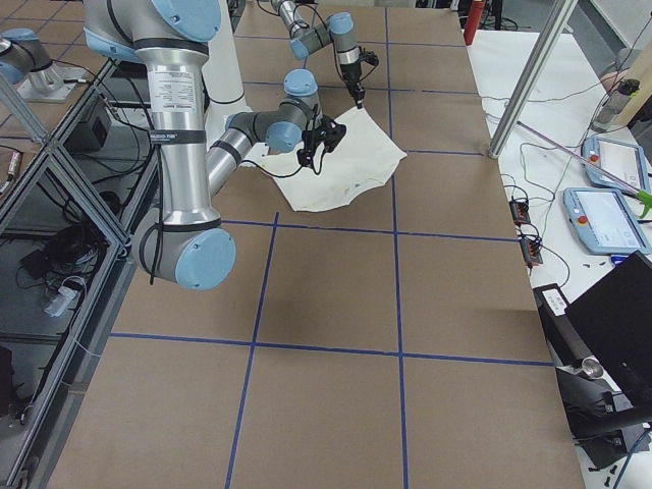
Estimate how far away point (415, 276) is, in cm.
114.3
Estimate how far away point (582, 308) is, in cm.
96.0
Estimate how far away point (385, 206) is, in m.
1.303
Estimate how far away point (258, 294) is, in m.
1.103
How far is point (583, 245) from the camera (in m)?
1.318
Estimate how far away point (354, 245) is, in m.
1.209
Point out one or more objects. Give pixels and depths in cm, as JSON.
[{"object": "black power adapter box", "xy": [87, 137], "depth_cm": 243.1}, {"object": "red fire extinguisher", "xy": [474, 18], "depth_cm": 200.7}, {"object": "black monitor", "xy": [613, 317], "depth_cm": 86.5}, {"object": "aluminium frame post", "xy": [533, 76], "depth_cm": 115.6}, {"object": "steel cup", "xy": [592, 367], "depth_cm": 106.4}, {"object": "black orange connector module", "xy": [520, 208], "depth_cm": 137.7}]
